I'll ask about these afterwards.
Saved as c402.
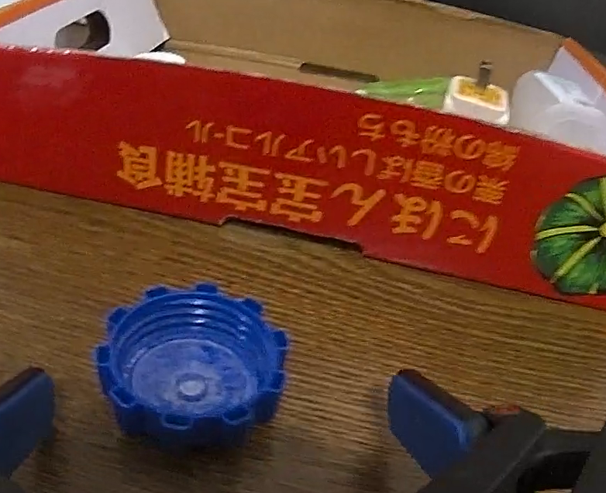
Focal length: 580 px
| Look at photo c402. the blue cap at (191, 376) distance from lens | 156 millimeters |
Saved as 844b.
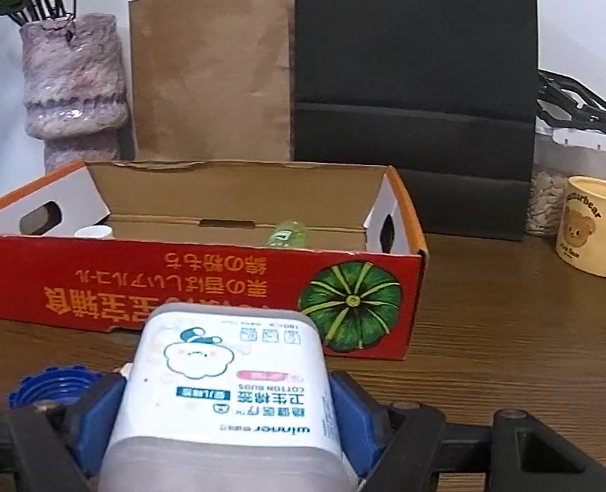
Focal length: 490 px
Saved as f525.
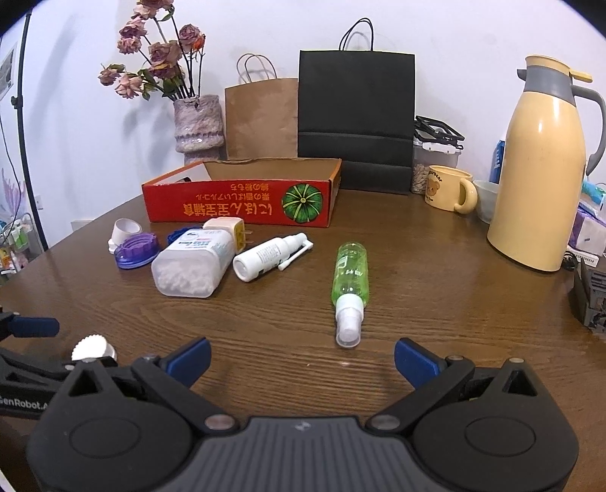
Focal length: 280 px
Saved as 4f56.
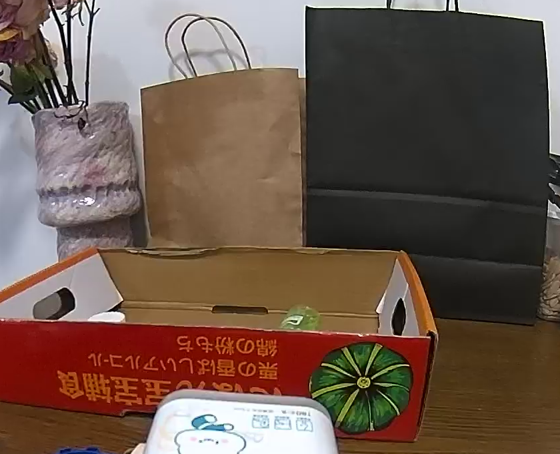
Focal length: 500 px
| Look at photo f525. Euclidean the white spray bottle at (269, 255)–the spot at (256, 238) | 98 millimeters |
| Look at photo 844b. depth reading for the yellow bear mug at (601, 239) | 405 millimeters |
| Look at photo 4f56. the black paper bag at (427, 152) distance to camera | 482 millimeters |
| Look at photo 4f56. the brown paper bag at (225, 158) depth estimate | 569 millimeters |
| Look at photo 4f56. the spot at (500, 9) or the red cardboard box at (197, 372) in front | the red cardboard box at (197, 372) |
